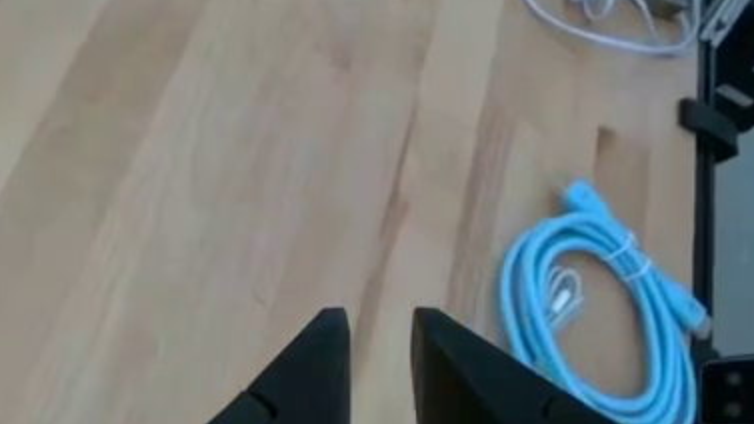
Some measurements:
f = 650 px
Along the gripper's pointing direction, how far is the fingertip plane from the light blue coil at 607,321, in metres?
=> about 0.257 metres
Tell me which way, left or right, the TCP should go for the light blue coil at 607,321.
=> right
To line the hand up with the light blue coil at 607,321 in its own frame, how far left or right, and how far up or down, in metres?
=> right by 0.167 metres, down by 0.141 metres
